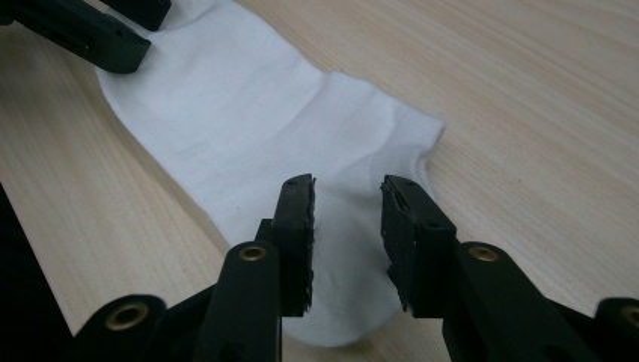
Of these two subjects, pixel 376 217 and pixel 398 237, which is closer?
pixel 398 237

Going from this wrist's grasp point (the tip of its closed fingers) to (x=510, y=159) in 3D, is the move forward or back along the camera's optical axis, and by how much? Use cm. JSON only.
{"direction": "forward", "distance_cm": 1.9}

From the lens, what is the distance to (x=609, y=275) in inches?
4.39

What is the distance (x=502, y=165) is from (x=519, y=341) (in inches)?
3.94

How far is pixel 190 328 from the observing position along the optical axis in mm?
61

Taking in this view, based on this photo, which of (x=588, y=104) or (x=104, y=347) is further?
(x=588, y=104)

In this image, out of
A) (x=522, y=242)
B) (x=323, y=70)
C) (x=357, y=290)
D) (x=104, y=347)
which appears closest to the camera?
(x=104, y=347)

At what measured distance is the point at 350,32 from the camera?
0.550 ft

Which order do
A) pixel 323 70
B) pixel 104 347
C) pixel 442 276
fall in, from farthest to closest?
pixel 323 70, pixel 442 276, pixel 104 347

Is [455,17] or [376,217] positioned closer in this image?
[376,217]

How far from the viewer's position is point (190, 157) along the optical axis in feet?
0.43

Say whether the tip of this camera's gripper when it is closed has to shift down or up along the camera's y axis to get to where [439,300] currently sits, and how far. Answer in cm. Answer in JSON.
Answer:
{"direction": "down", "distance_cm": 2.0}

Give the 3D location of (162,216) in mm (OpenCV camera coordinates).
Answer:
(-65, 15, 136)

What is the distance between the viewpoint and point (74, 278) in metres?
0.13

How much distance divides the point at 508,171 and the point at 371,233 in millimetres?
69

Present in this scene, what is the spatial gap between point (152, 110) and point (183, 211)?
0.159 feet

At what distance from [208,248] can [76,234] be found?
2.34 inches

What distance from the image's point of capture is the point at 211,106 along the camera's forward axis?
14.4 cm

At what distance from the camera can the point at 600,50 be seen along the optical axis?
0.15 m

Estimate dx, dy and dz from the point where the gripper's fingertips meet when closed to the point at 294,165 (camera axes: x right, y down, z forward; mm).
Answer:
(-18, -12, 9)

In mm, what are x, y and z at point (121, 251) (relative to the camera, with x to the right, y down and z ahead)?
(-80, 29, 132)

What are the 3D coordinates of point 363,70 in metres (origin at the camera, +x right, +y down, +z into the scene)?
(0.022, -0.053, 0.157)

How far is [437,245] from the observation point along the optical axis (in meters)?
0.07

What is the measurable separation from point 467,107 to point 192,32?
133 millimetres

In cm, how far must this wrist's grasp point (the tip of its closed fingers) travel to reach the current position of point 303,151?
2.6

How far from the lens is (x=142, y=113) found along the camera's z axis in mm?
144

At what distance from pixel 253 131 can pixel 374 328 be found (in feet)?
0.28
